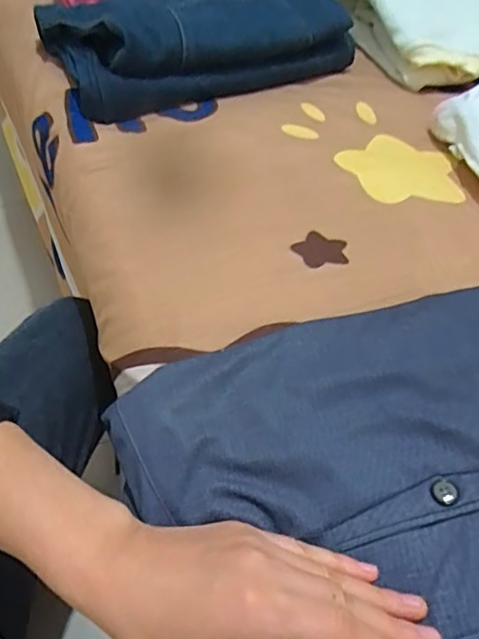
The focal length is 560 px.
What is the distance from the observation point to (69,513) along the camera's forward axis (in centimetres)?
29.7

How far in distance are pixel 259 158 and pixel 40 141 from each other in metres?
0.248

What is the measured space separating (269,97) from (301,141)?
0.281ft

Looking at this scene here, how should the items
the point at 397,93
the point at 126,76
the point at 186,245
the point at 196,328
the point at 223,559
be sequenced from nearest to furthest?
the point at 223,559 < the point at 196,328 < the point at 186,245 < the point at 126,76 < the point at 397,93

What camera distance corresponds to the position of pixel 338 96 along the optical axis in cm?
63.2

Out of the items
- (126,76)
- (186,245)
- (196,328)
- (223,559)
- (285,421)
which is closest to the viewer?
(223,559)

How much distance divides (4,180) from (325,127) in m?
0.932

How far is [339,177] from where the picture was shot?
0.539 metres

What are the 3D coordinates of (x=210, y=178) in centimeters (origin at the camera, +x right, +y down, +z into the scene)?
(-2.8, -13.2, 52.1)

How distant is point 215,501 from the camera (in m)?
0.340

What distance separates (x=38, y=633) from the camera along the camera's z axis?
69.0 centimetres

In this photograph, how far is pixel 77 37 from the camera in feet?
1.968

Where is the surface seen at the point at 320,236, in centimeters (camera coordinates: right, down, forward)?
(6.6, -7.1, 48.5)

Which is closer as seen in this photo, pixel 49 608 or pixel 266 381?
pixel 266 381

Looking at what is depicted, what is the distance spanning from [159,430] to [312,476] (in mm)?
97

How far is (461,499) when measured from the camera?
34.3cm

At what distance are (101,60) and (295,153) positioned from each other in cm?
22.1

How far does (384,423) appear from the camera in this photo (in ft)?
1.199

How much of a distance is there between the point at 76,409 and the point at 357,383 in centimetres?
30.4

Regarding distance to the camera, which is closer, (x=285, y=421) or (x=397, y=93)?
(x=285, y=421)

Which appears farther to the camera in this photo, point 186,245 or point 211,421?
point 186,245

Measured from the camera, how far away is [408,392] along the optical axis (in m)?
0.376

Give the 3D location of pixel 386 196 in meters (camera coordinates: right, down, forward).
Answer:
(0.133, -0.114, 0.533)
